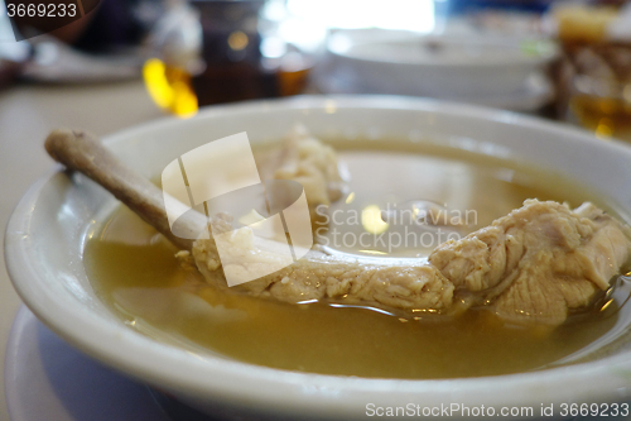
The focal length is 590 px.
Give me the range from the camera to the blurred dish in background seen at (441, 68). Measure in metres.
Approx. 0.389 m
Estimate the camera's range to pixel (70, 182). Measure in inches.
Approx. 9.1 in
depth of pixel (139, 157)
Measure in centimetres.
Approx. 27.5 cm
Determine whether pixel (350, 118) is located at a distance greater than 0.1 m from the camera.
Yes
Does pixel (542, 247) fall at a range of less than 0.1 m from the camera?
No
